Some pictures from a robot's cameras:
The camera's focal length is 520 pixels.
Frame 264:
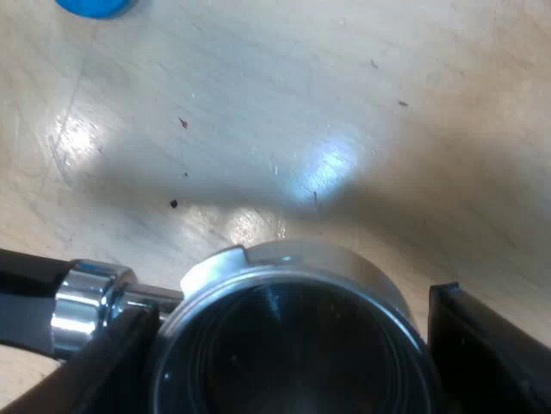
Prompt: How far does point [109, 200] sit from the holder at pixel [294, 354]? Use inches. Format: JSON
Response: {"estimate_in": 6.6}

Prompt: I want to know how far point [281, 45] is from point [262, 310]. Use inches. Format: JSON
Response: {"estimate_in": 5.8}

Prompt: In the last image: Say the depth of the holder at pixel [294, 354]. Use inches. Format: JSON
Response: {"estimate_in": 4.9}

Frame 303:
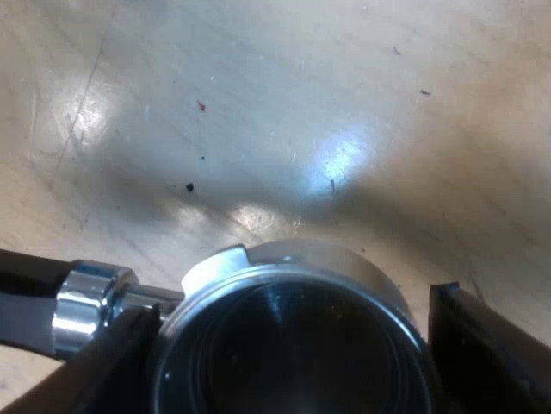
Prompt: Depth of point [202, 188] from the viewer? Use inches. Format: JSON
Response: {"estimate_in": 9.9}

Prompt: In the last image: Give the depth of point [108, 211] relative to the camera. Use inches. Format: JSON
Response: {"estimate_in": 10.4}

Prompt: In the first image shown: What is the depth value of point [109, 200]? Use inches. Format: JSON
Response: {"estimate_in": 10.3}

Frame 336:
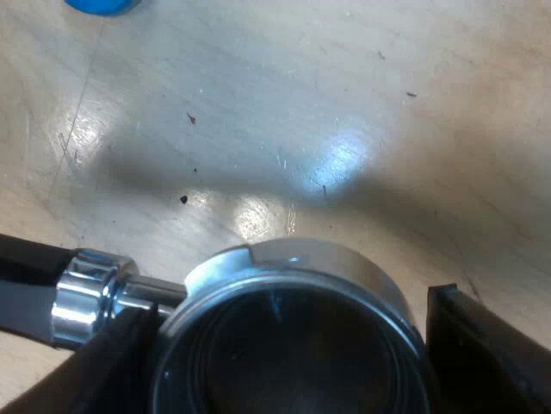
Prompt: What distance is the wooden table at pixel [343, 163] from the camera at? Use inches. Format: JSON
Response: {"estimate_in": 9.3}

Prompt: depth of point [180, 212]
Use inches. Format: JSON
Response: {"estimate_in": 10.1}

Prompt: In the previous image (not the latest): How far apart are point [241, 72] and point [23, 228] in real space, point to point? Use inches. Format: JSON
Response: {"estimate_in": 5.6}

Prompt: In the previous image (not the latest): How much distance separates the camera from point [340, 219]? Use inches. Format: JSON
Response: {"estimate_in": 9.4}

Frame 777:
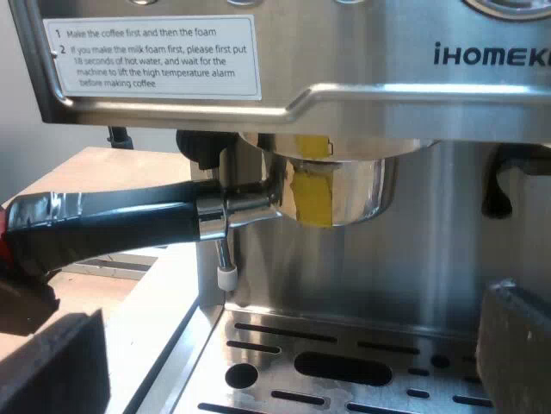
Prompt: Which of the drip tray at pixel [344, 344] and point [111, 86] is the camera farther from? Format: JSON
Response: {"estimate": "drip tray at pixel [344, 344]"}

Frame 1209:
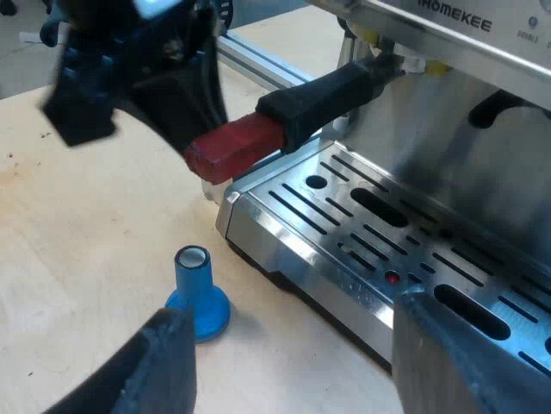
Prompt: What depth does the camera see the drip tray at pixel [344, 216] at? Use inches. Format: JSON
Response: {"estimate_in": 16.7}

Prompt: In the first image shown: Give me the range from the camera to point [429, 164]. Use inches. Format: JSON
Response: {"estimate_in": 9.0}

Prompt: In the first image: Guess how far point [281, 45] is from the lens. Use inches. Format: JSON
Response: {"estimate_in": 9.2}

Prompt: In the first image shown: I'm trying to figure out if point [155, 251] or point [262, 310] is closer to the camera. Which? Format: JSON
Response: {"estimate": "point [262, 310]"}

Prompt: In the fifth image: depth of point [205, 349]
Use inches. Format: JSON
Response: {"estimate_in": 15.4}

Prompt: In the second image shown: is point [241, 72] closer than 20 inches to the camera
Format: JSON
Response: {"estimate": true}

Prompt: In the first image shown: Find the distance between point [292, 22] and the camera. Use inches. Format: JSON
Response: {"estimate_in": 9.1}

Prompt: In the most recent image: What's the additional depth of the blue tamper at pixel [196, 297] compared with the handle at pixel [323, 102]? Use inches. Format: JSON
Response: {"estimate_in": 3.8}

